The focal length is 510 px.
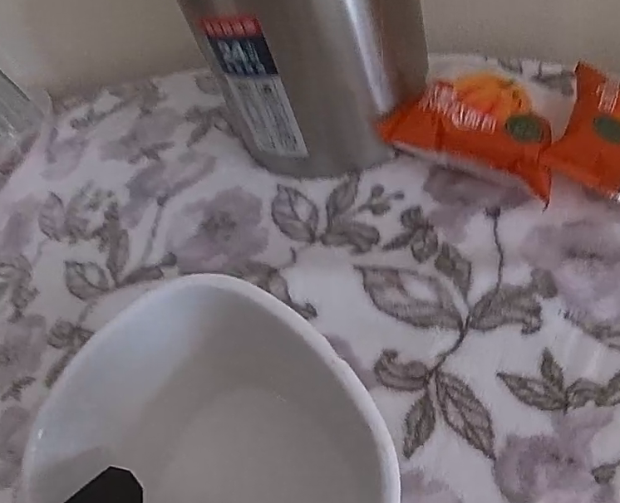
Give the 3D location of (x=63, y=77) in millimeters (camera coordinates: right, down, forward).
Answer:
(-270, -211, 504)

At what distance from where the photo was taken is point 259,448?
15.4 cm

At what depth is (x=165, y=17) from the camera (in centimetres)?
42.8

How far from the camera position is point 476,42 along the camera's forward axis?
37.6 cm

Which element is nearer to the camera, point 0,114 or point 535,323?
point 535,323

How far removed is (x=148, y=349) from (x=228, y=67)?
0.167 metres

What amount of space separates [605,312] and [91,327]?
28.5cm

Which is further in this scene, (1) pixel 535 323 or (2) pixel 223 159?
(2) pixel 223 159

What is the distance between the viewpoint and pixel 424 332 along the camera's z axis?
0.762ft

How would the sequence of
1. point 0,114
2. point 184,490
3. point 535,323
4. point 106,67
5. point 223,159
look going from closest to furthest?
point 184,490 → point 535,323 → point 223,159 → point 0,114 → point 106,67

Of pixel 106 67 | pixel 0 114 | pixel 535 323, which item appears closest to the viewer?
pixel 535 323

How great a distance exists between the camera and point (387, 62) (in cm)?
26.4

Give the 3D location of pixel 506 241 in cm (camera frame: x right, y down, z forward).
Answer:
(10.0, -0.9, 25.1)

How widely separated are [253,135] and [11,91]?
0.298m

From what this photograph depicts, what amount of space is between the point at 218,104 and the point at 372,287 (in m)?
0.224

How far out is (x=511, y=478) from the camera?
7.19 inches

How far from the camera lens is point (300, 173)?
0.312 m

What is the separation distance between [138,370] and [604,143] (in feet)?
0.785

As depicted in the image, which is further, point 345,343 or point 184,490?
point 345,343

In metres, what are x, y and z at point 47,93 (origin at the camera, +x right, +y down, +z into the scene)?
(-0.299, -0.203, 0.522)

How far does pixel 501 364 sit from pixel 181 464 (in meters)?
0.143

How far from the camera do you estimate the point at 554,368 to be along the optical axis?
20.5cm

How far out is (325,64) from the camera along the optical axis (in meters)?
0.251
